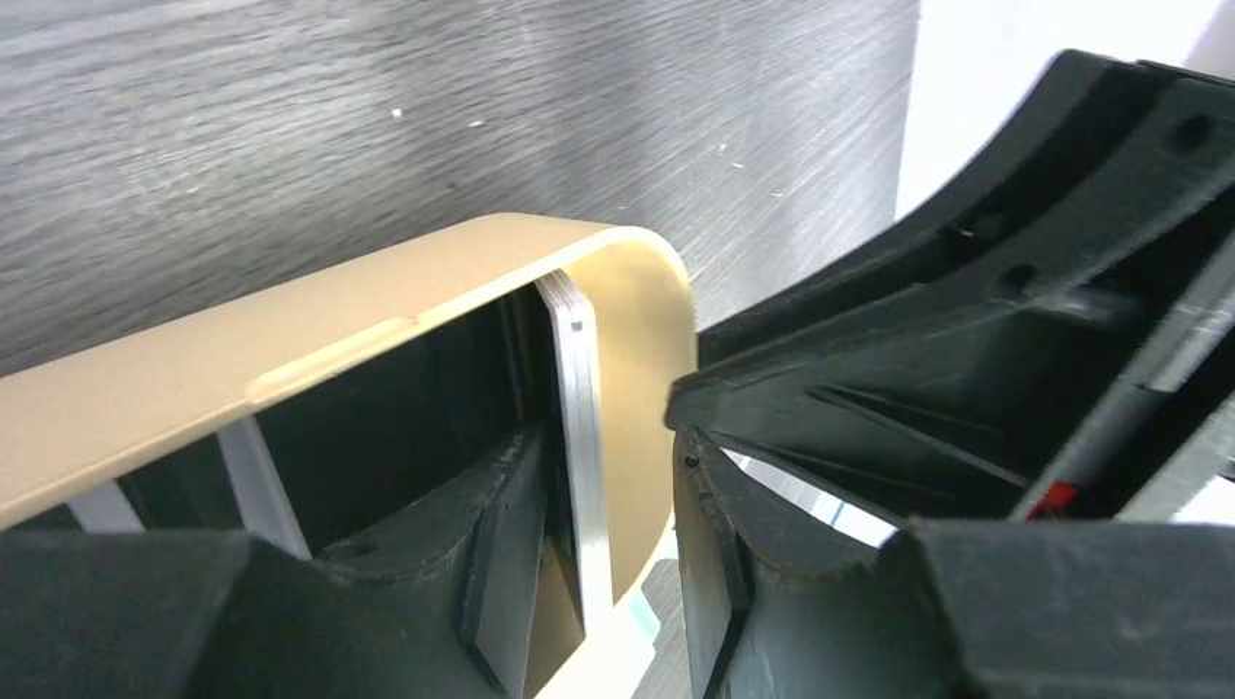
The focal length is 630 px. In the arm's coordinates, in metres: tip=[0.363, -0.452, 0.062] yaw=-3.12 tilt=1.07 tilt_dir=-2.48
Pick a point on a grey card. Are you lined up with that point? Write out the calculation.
Grey card: at (583, 423)
Spot straight below the gripper: (492, 394)
Error right in the image ≈ -0.009 m (as if seen from straight overhead; perspective puts the point's pixel right of the landing spot)
Error up in the image ≈ 0.004 m
Image right, in the arm's axes = (cos(yaw), sin(yaw)) = (cos(-3.12), sin(-3.12)) = (-1.000, -0.022)
Image up, in the arm's axes = (-sin(yaw), cos(yaw)) = (0.022, -1.000)
Move = error right × image right + error up × image up = -0.009 × (-1.000, -0.022) + 0.004 × (0.022, -1.000) = (0.009, -0.004) m
New position = tip + move = (0.363, -0.452) + (0.009, -0.004) = (0.372, -0.456) m
Length of the move = √(0.009² + (-0.004)²) = 0.010 m
Lined up (within 0.02 m)? 0.010 < 0.02, so yes
